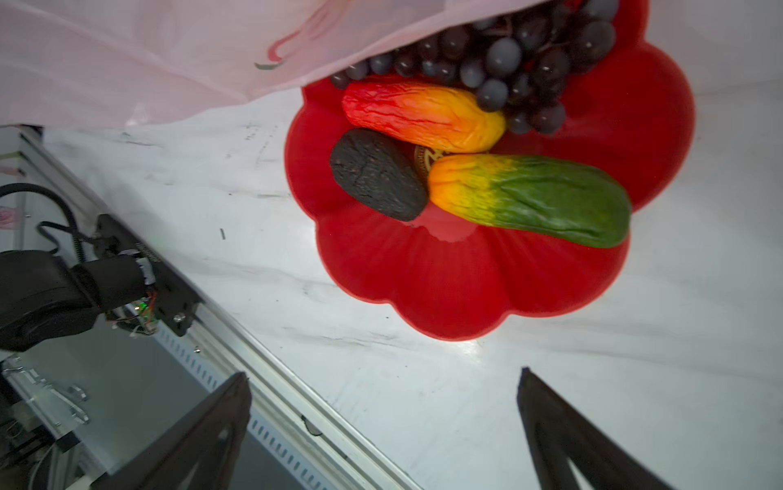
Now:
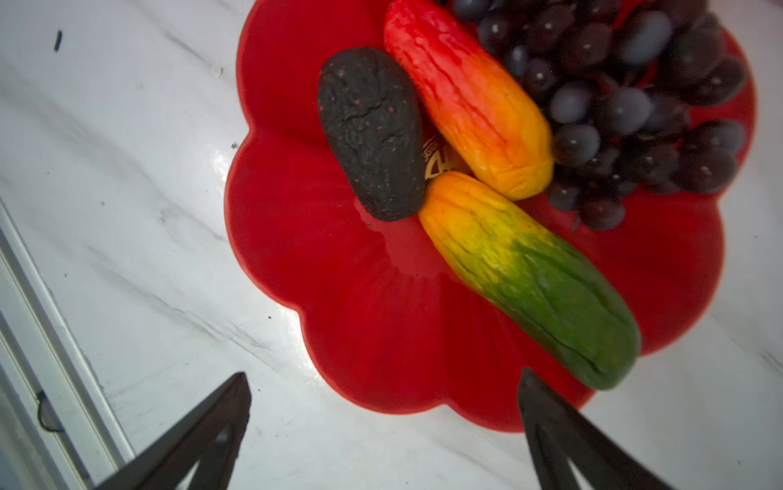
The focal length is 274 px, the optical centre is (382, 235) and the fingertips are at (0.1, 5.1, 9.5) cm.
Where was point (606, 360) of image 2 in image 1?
[597, 223]
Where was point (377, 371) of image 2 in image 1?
[458, 314]
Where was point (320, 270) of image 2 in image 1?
[393, 271]
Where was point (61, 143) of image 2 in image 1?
[247, 281]
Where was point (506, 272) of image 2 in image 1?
[495, 206]
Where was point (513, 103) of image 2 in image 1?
[437, 101]
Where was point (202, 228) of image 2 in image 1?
[325, 285]
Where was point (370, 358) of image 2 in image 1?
[450, 308]
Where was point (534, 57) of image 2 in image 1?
[434, 63]
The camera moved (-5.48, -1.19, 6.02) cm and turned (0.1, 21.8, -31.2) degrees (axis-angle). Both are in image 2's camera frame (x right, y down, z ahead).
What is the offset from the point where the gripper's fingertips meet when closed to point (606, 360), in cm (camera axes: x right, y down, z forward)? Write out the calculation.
Match in image 1: (597, 223)
Lens distortion: small
Corrected for the turn = (597, 223) rotated by (-0.1, -21.8, 31.2) degrees = (447, 294)
Disparity in x = 447 - 606 = -159 px
Pixels from centre = 447 - 382 = 65 px
Depth = (focal length · move right - pixels from centre · move ahead) / disparity = (274 · (-5.48) - 65 · 6.02) / (-159) = (-1501.52 - 391.3) / (-159) = -1892.82 / (-159) = 11.9 cm
Right of the camera ≈ 9.7 cm
Down from the camera ≈ 5.1 cm
Offset = (right, down, depth) - fingertips = (9.7, 5.1, 11.9) - (0.1, 5.1, 9.5) = (9.6, 0.0, 2.4) cm
Between the fingers? no
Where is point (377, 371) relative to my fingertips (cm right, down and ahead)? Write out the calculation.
Match in image 1: (458, 314)
Lens distortion: small
Corrected for the turn = (458, 314) rotated by (-0.1, -21.8, 31.2) degrees = (305, 314)
Disparity in x = 305 - 377 = -72 px
Pixels from centre = 305 - 382 = -77 px
Depth = (focal length · move right - pixels from centre · move ahead) / disparity = (274 · (-5.48) - (-77) · 6.02) / (-72) = (-1501.52 - (-463.54)) / (-72) = -1037.98 / (-72) = 14.4 cm
Right of the camera ≈ -0.3 cm
Down from the camera ≈ 6.7 cm
Offset = (right, down, depth) - fingertips = (-0.3, 6.7, 14.4) - (0.1, 5.1, 9.5) = (-0.4, 1.6, 4.9) cm
Between the fingers? no
